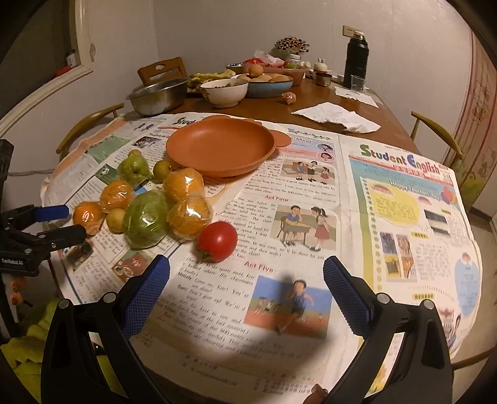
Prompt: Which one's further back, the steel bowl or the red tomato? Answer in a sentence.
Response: The farther one is the steel bowl.

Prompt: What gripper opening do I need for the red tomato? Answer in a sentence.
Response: I'd say 1.3 inches.

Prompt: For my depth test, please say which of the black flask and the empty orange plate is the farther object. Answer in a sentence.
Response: That would be the black flask.

